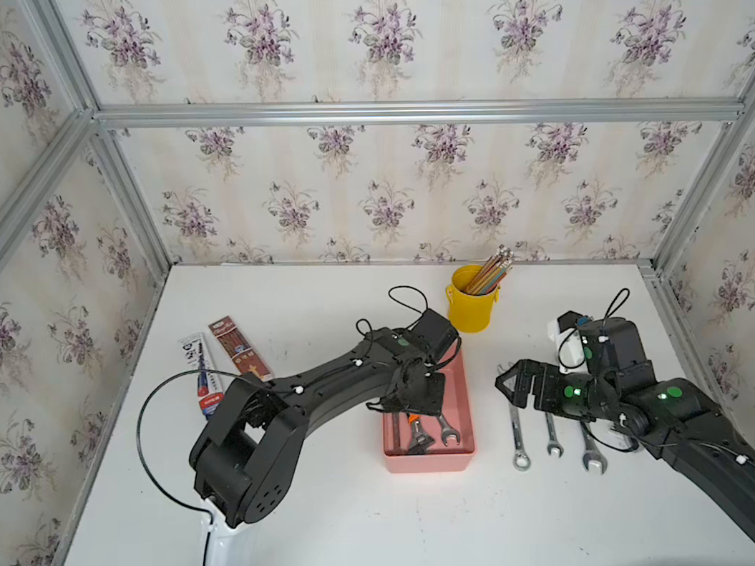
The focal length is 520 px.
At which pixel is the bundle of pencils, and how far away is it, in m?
(497, 263), 1.010 m
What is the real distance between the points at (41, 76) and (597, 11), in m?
0.916
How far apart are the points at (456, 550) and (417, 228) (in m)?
0.681
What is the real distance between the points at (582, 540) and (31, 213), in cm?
98.4
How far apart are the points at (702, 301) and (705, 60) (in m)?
0.490
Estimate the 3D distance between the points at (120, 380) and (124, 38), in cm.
63.1
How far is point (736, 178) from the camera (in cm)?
103.1
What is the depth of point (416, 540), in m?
0.844
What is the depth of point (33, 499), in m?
0.826
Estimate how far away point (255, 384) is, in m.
0.533
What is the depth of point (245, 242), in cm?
121.5
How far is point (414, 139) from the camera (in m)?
1.044
